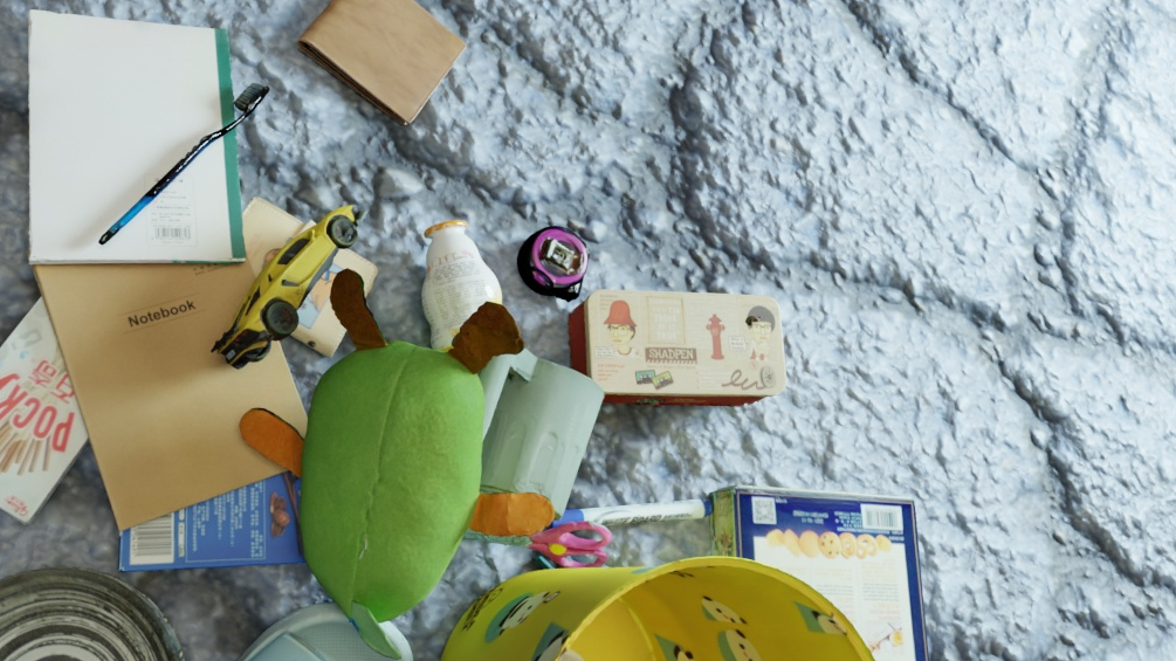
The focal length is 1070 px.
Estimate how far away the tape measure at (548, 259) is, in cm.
89.0
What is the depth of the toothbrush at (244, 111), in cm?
79.2
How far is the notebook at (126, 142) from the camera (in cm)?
80.0
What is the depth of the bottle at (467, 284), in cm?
84.3
